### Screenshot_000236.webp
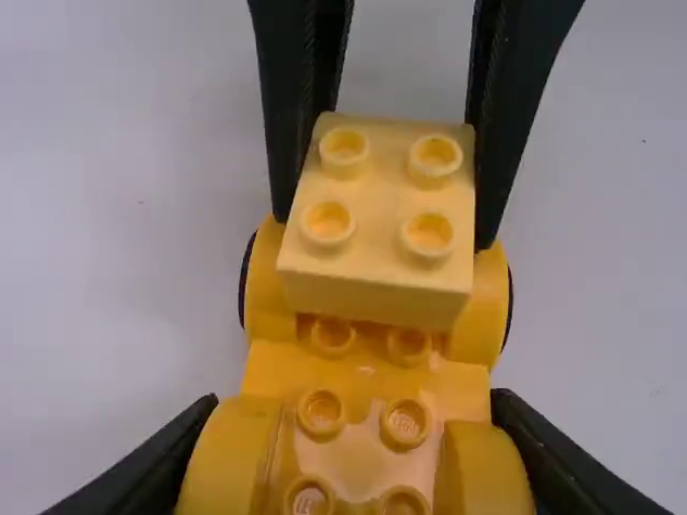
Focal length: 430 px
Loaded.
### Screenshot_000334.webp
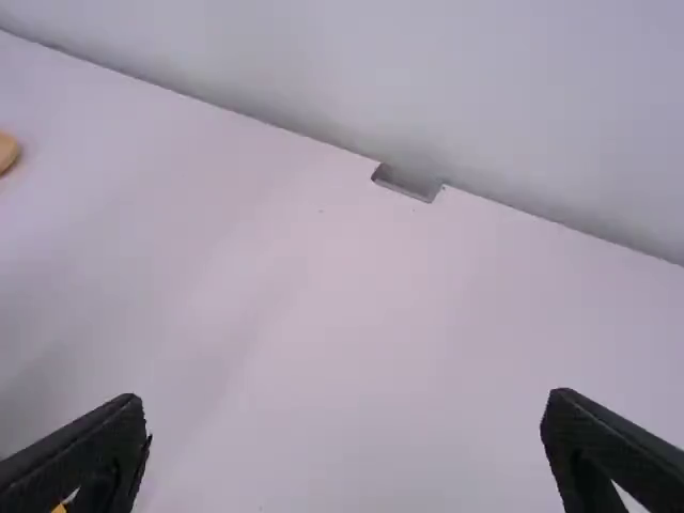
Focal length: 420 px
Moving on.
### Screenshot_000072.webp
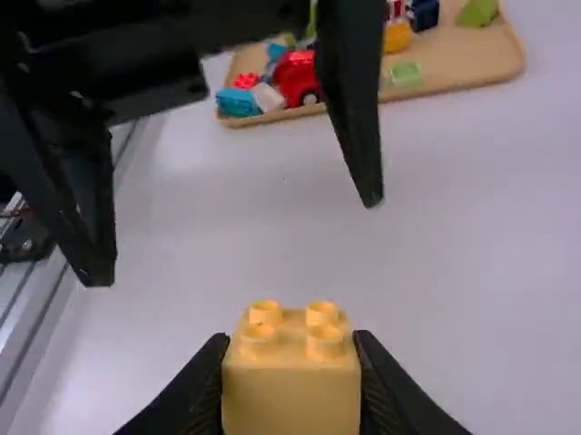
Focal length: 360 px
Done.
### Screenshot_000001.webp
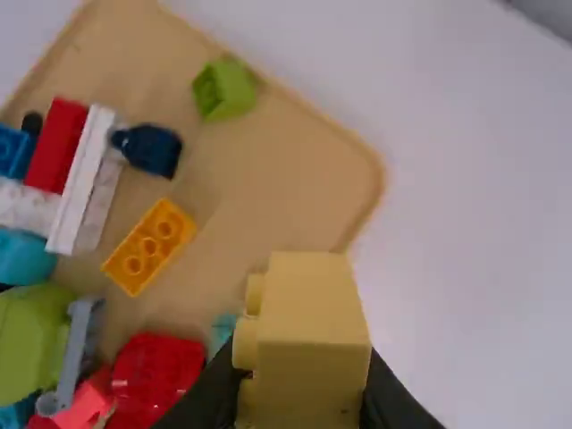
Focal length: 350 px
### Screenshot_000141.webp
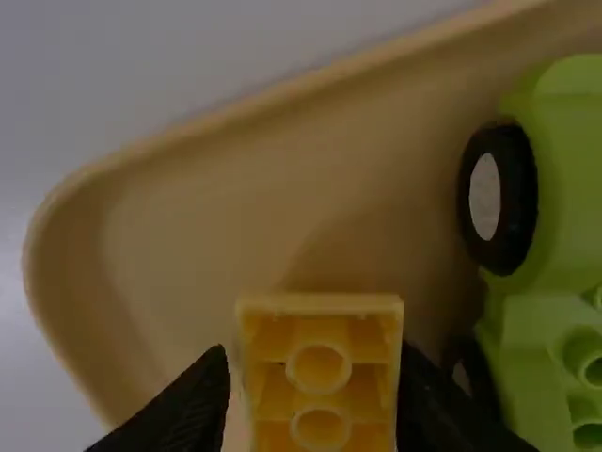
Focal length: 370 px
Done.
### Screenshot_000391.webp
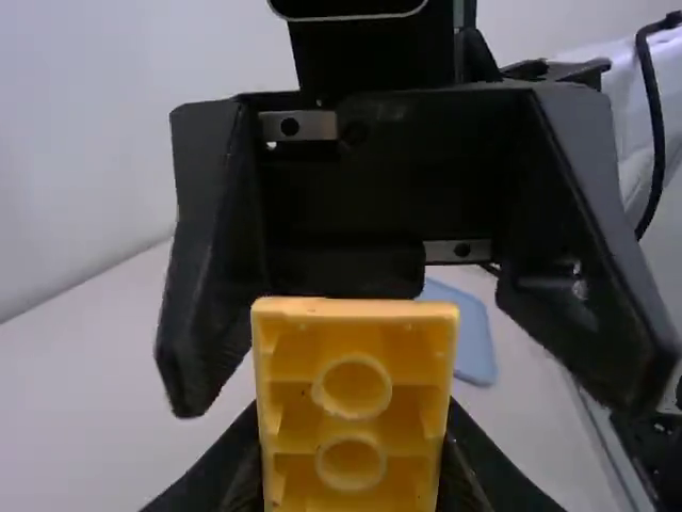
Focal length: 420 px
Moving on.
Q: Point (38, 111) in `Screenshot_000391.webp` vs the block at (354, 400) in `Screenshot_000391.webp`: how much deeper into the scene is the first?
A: Looks like 319 mm.
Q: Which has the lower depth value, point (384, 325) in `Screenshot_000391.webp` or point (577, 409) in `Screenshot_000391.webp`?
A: I'd say point (384, 325) in `Screenshot_000391.webp`.
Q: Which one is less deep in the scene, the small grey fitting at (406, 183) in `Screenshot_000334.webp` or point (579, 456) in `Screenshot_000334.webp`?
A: Point (579, 456) in `Screenshot_000334.webp`.
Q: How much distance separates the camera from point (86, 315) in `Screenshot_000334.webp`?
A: Point (86, 315) in `Screenshot_000334.webp` sits about 321 mm away.
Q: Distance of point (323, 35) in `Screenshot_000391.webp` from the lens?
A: Approximately 123 mm.
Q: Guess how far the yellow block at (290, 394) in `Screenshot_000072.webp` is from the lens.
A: It's 80 mm away.
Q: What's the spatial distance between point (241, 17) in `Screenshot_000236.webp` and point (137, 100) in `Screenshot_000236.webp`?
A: Straight line: 65 mm.
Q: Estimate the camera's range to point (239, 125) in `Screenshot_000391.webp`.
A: The depth is 103 mm.
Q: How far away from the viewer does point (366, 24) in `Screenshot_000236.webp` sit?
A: Somewhere near 190 mm.
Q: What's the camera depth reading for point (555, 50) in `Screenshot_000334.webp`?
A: I'd estimate 296 mm.
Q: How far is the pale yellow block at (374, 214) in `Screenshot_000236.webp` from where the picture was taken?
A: The depth is 76 mm.
